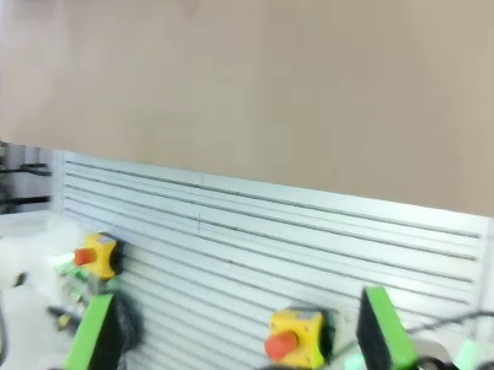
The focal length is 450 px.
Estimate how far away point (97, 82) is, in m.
0.742
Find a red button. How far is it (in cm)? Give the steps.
Location: (279, 343)
Edges: (265, 350), (298, 339)
Span in pixels = √((298 - 265)² + (350 - 339)²) = 35 px
Actual span ≈ 4.9 cm
Distance from the camera = focal length · actual span / span in pixels = 450 · 4.9 / 35 = 63.0 cm
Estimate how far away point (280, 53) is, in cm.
51.7
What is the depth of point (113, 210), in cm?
95.7
